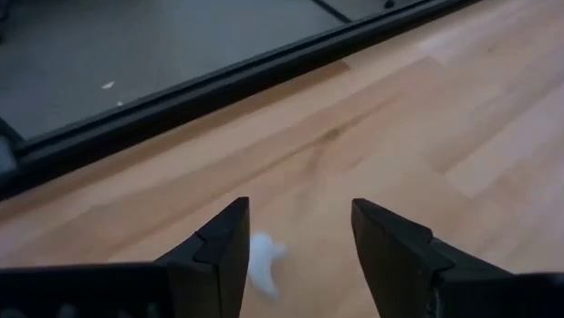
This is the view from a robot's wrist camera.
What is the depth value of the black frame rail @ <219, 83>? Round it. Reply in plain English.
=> From the viewpoint of this photo, the black frame rail @ <219, 83> is 22 cm away.
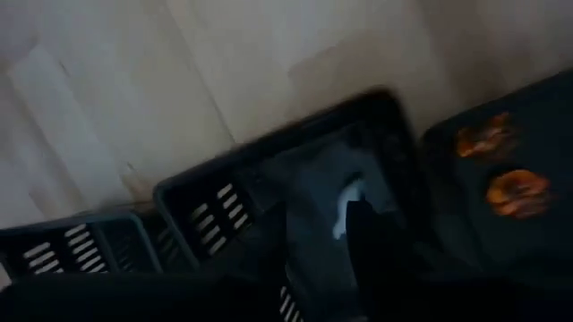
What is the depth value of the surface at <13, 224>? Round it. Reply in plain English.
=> From the viewpoint of this photo, the surface at <13, 224> is 24 cm away.
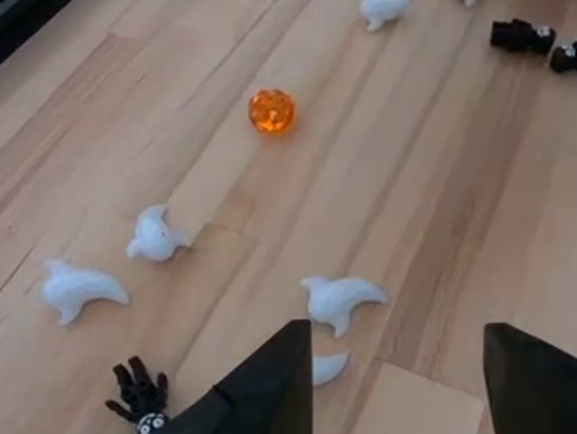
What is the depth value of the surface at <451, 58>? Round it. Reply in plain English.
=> From the viewpoint of this photo, the surface at <451, 58> is 31 cm away.
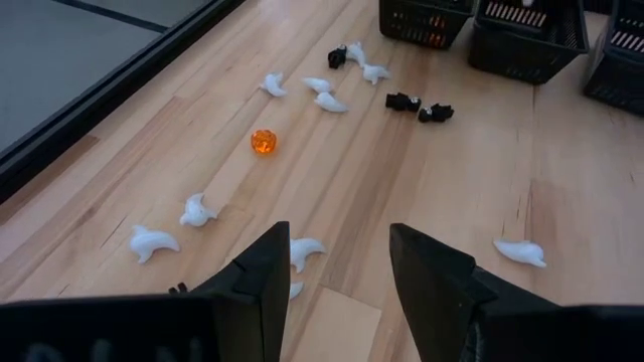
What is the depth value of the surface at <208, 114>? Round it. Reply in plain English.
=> From the viewpoint of this photo, the surface at <208, 114> is 32 cm away.
